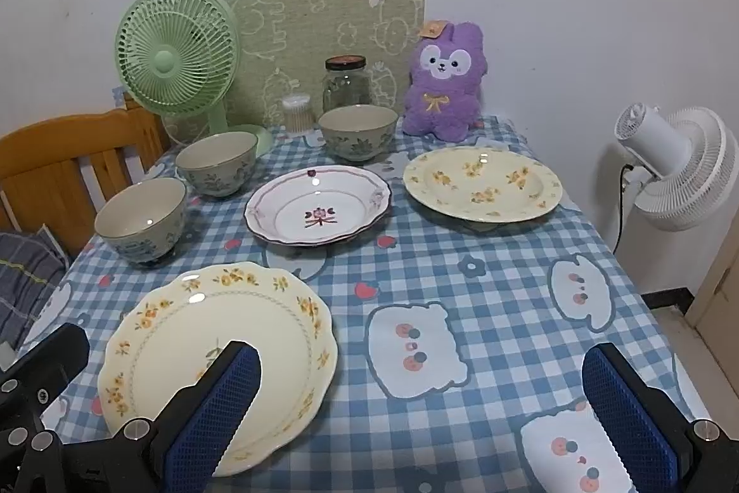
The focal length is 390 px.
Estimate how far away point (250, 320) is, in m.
0.323
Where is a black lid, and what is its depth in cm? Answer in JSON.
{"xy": [352, 61], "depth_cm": 61.5}
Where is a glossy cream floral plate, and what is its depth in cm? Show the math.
Location: (475, 184)
Edge pixels: (404, 176), (562, 193)
Span in the image = √((562 - 404)² + (193 - 176)²) = 159 px
Actual span ≈ 20.2 cm
Depth = focal length × actual span / span in the image = 390 × 20.2 / 159 = 49.5 cm
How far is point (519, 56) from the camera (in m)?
0.715
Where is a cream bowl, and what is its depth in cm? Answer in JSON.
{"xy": [126, 224], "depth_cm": 38.4}
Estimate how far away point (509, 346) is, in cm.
32.1
